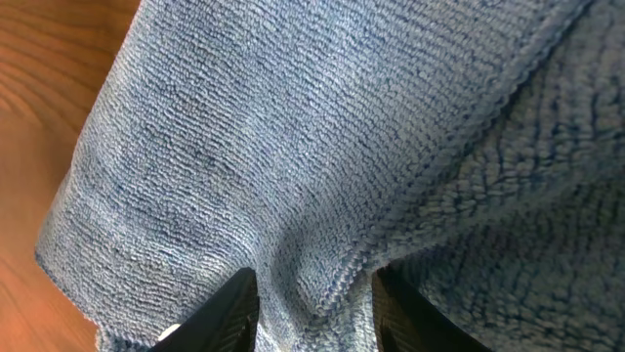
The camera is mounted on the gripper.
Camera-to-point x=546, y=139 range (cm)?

Approximately 6.5 centimetres.

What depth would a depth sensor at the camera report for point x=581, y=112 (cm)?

Approximately 6.2 centimetres.

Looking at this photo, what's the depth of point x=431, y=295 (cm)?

Somewhere near 8.5 centimetres.

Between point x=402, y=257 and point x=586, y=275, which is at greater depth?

Point x=402, y=257 is further.

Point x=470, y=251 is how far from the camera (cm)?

That's 7.9 centimetres.

